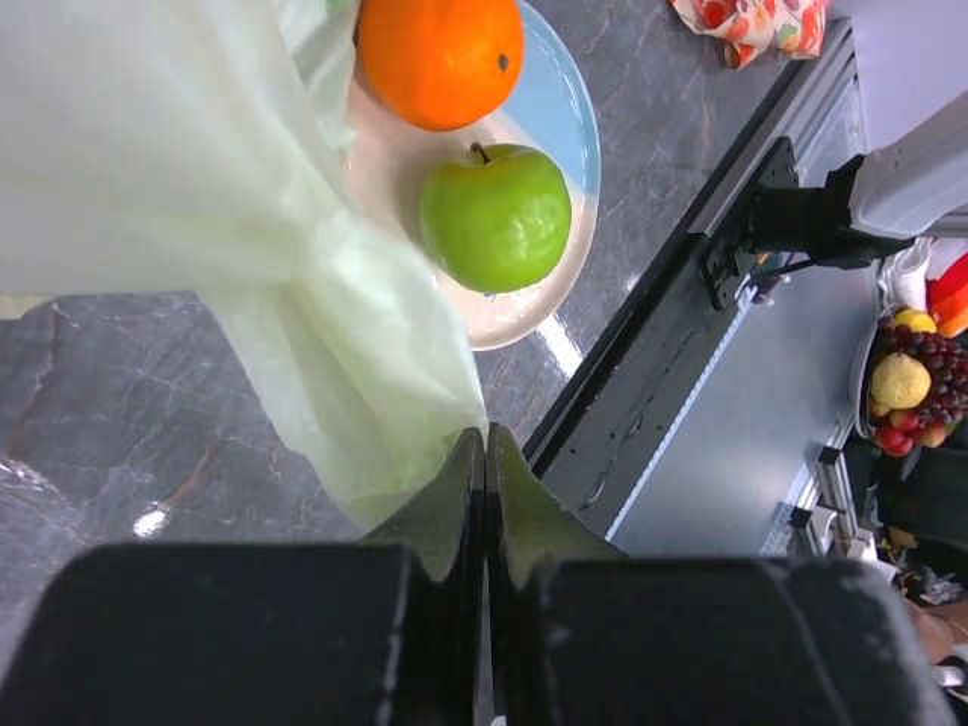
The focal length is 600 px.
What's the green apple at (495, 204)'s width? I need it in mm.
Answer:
77 mm.
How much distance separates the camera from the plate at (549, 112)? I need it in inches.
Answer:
15.2 in.
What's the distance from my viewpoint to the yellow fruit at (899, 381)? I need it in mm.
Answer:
834 mm.
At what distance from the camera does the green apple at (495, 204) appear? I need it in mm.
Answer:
283 mm.
